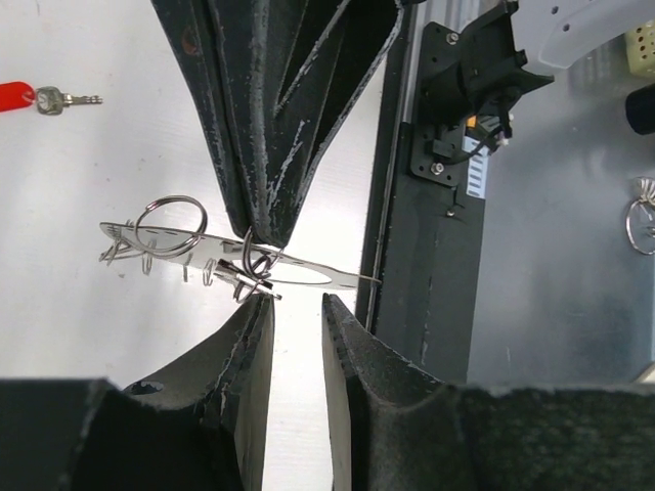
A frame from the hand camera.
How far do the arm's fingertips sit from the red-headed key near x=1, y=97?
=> 362 mm in a straight line.
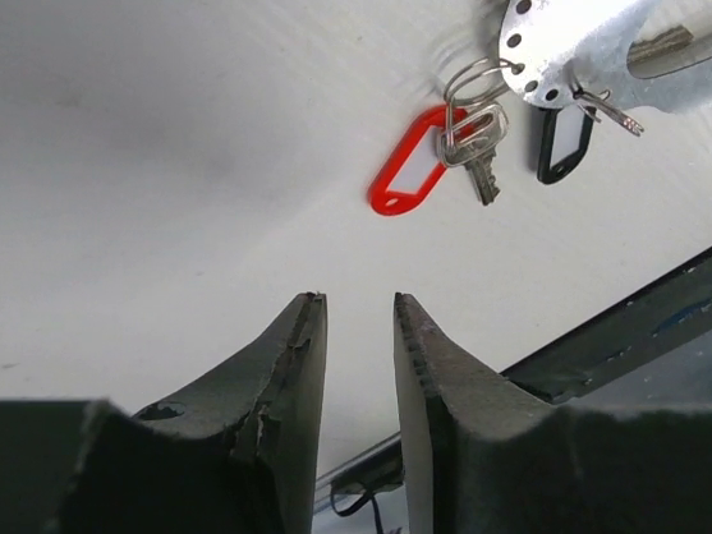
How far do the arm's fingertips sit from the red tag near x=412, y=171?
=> 60 mm in a straight line.
